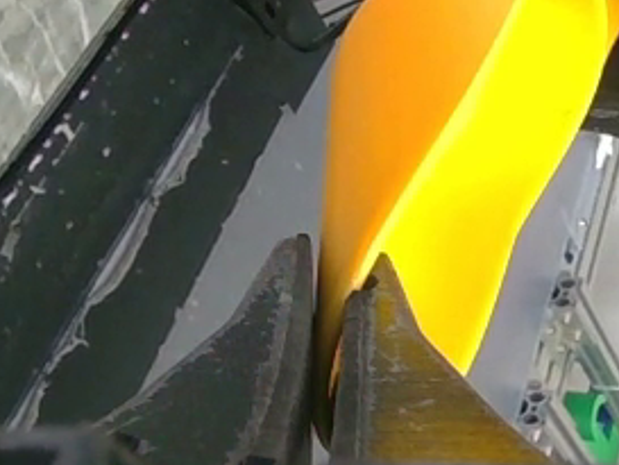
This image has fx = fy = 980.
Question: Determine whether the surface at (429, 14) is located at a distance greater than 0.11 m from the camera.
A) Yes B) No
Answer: A) Yes

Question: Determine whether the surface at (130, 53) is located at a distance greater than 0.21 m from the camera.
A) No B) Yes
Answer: B) Yes

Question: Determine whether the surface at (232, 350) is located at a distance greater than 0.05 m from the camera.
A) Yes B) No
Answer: A) Yes

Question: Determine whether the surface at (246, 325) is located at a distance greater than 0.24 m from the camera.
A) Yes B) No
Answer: B) No

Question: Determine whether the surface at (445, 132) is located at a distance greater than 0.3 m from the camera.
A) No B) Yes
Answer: A) No

